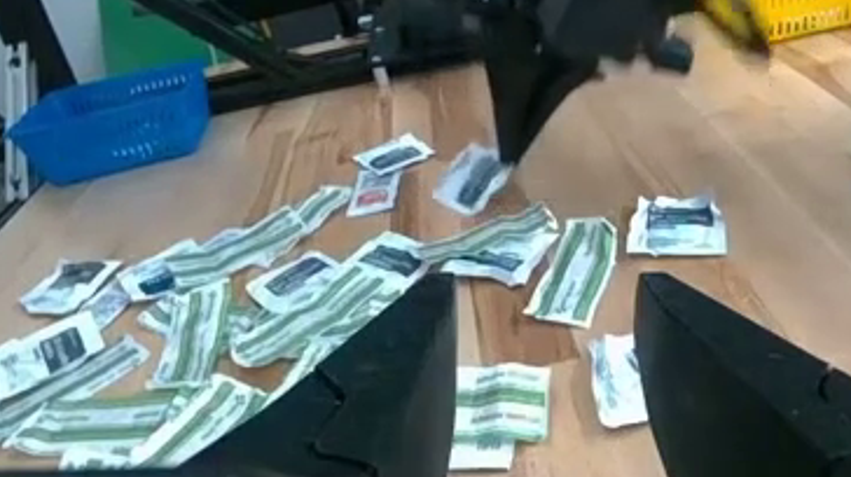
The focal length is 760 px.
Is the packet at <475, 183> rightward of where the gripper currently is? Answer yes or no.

no

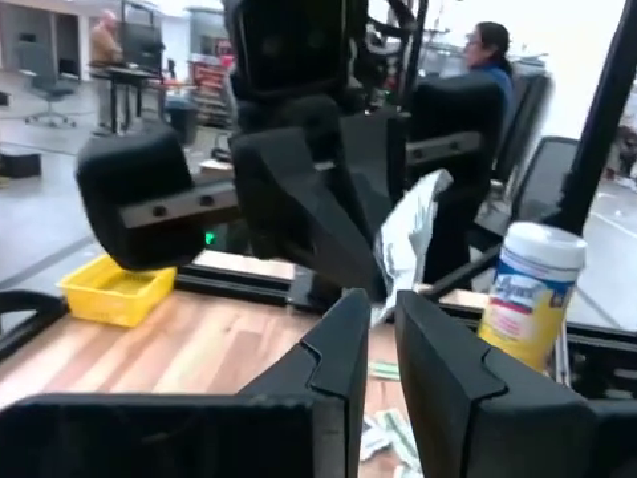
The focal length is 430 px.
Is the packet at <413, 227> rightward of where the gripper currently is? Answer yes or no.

yes

